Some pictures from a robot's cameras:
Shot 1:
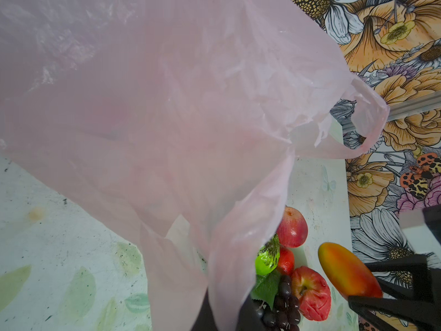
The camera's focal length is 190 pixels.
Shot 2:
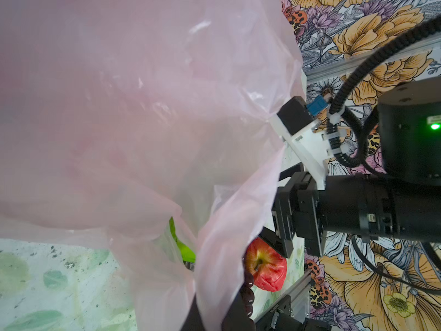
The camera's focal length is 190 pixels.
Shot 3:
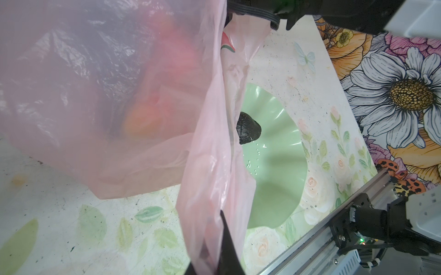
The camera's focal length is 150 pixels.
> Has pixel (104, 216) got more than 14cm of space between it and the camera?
yes
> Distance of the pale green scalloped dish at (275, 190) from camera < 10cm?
no
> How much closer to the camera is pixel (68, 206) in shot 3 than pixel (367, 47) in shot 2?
44.4cm
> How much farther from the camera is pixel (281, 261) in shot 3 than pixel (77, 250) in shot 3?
11.2cm
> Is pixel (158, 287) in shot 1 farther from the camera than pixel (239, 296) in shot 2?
yes
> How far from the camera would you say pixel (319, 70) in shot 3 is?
54.4cm
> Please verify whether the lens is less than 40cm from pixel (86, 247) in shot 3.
yes
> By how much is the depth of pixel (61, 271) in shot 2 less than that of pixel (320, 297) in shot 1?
11.0cm
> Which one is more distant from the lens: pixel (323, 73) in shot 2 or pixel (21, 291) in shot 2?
pixel (323, 73) in shot 2
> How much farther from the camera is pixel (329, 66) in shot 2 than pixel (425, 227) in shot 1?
56.2cm
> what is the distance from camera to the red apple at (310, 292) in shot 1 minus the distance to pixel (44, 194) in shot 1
8.8cm
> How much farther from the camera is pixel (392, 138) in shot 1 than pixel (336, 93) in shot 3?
14.3cm
